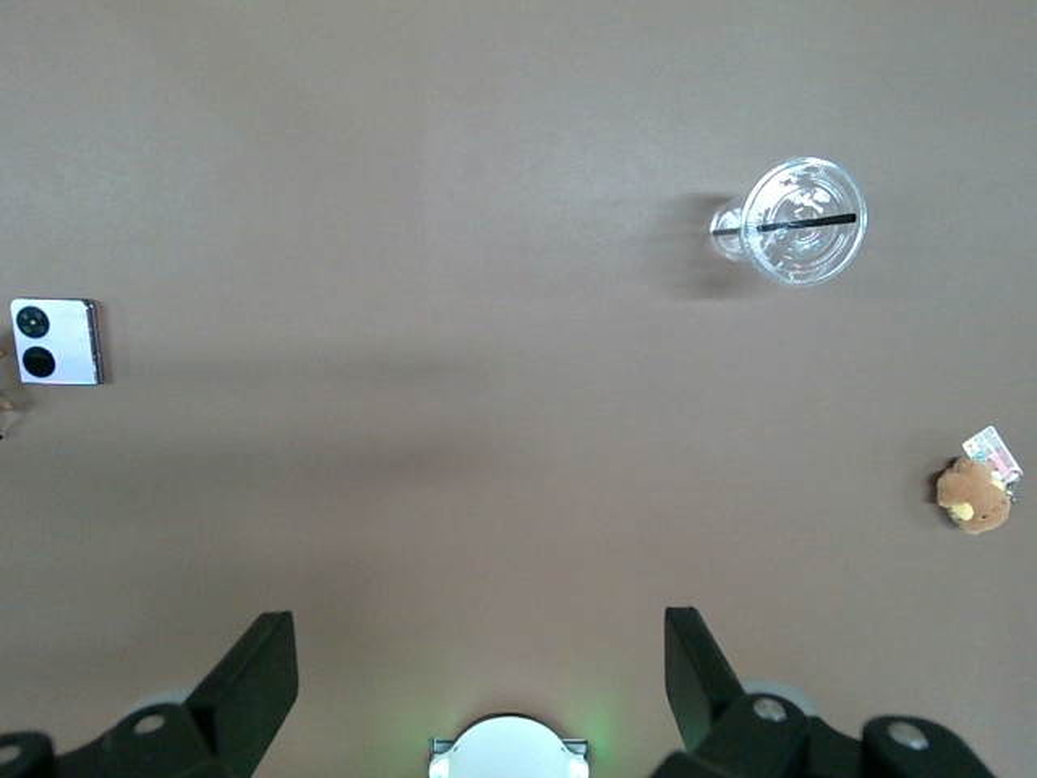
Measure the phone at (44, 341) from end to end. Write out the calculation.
Physical span ≈ 8.3 cm
Edges: (13, 341), (101, 341)
Span in pixels = 101 − 13 = 88 px
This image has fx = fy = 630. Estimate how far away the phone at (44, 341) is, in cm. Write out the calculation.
Depth = focal length × physical span / span in pixels = 630 × 8.3 / 88 = 59.4 cm
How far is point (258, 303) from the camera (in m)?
0.628
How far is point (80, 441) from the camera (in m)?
0.656
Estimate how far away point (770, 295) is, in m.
0.633
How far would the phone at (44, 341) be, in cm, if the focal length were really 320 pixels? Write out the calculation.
Depth = focal length × physical span / span in pixels = 320 × 8.3 / 88 = 30.2 cm
